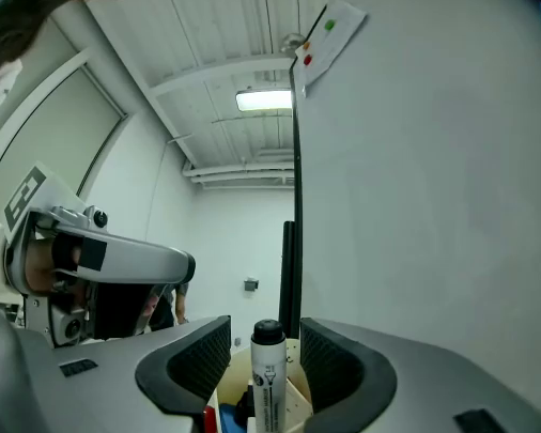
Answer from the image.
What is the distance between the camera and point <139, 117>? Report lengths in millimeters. 1355 millimeters
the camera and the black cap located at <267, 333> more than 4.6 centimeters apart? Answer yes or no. yes
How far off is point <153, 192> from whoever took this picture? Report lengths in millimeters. 1660 millimeters
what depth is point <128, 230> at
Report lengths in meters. 1.291 meters
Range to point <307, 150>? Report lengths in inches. 10.2 inches
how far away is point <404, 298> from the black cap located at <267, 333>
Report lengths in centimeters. 9.1 centimeters
